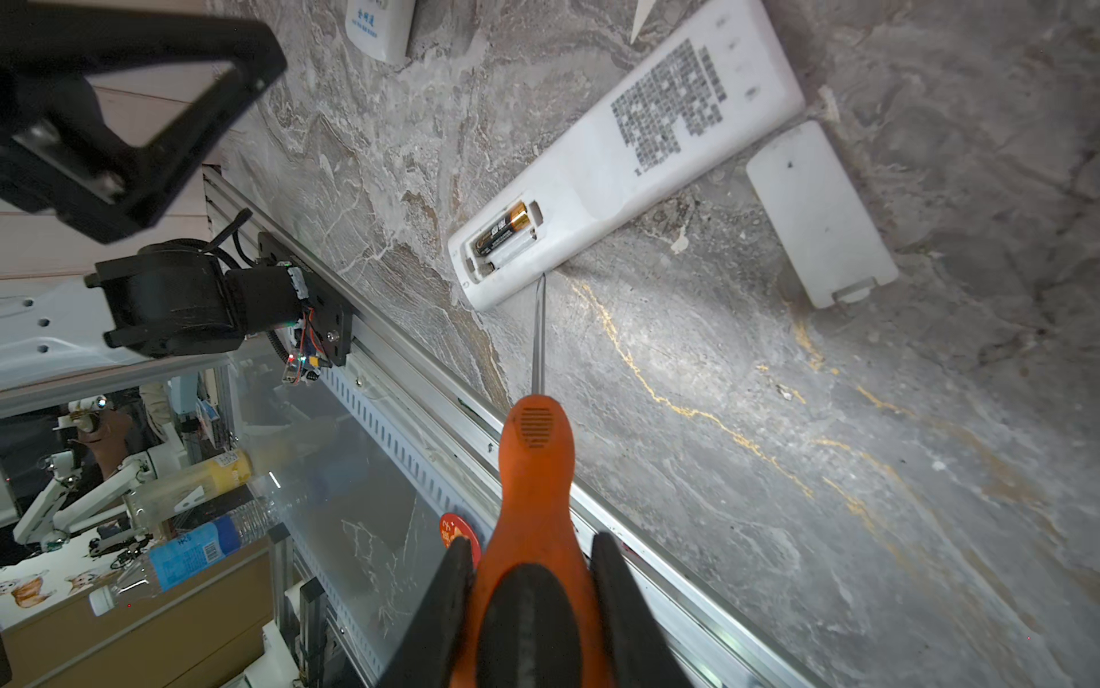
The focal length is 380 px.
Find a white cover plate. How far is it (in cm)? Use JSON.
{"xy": [820, 213], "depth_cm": 13.5}
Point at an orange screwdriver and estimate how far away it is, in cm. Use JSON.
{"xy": [537, 477], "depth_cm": 9.6}
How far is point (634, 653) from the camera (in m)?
0.060
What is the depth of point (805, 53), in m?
0.136
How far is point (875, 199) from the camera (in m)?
0.132
